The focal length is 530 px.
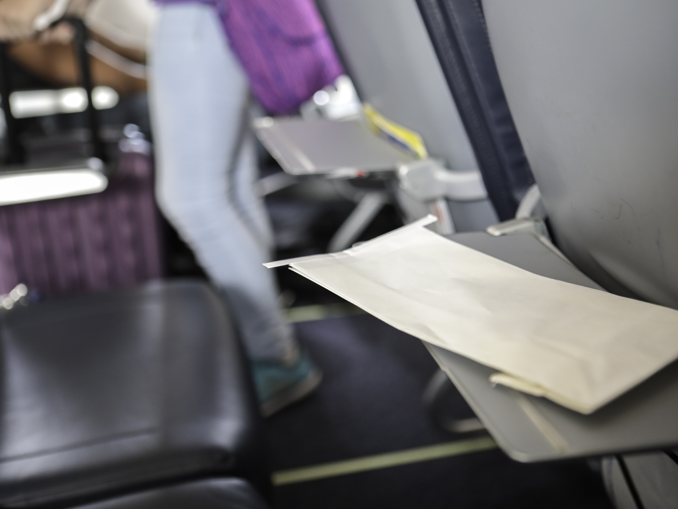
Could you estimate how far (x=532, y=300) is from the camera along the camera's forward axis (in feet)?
1.18

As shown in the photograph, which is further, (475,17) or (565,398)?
(475,17)

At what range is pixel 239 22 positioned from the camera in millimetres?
1024

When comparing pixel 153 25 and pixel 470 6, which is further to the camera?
pixel 153 25

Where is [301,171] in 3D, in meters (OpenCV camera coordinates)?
(-0.04, -0.10, 0.61)

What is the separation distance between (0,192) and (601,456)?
1152 mm

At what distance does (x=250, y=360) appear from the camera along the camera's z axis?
4.18 feet

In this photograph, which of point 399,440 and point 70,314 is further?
point 399,440

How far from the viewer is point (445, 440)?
1.21m

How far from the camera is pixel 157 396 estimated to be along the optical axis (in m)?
0.72

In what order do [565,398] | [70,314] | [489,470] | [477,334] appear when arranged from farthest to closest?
[489,470], [70,314], [477,334], [565,398]

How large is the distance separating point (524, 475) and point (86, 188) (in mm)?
1105

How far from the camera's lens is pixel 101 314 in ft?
3.08

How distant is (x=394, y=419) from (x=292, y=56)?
864 mm

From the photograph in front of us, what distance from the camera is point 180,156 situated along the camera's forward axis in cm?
108

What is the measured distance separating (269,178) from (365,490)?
1873 millimetres

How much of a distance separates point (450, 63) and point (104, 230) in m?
1.16

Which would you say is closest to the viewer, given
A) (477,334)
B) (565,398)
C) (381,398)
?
(565,398)

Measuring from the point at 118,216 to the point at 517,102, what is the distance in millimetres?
1227

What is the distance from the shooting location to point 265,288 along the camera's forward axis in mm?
1224

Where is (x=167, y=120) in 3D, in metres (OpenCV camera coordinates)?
(-0.34, -0.27, 1.06)

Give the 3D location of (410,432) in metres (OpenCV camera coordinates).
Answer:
(0.17, 0.42, 1.24)

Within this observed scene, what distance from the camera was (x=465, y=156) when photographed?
2.18 feet
